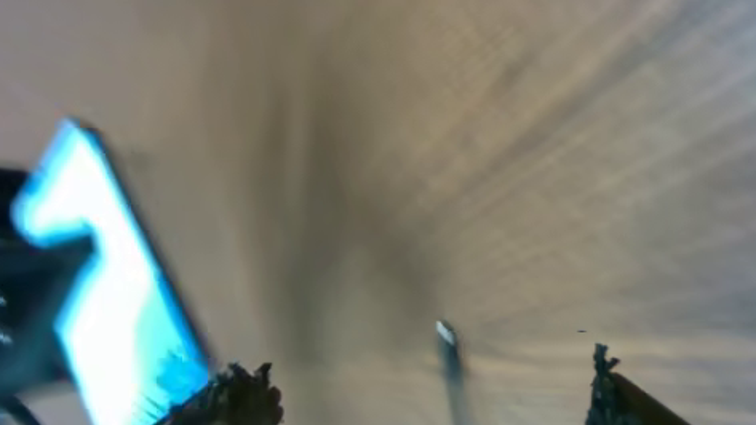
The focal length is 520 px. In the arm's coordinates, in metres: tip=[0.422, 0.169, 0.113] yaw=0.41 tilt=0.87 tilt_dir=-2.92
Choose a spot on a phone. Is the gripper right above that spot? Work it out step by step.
Phone: at (138, 355)
Spot straight below the gripper: (721, 245)
Offset right in the image ≈ -0.158 m
Offset up in the image ≈ -0.057 m
Image right, in the arm's axes = (cos(yaw), sin(yaw)) = (cos(0.41), sin(0.41)) = (0.917, 0.399)
Image up, in the arm's axes = (-sin(yaw), cos(yaw)) = (-0.399, 0.917)
Move = offset right · image right + offset up · image up = -0.158 · (0.917, 0.399) + (-0.057) · (-0.399, 0.917) = (-0.122, -0.115) m
New position = tip + move = (0.422, 0.169) + (-0.122, -0.115) = (0.300, 0.054) m
Length of the move = √((-0.122)² + (-0.115)²) = 0.168 m
Lined up (within 0.02 m)? 0.168 ≥ 0.02, so no
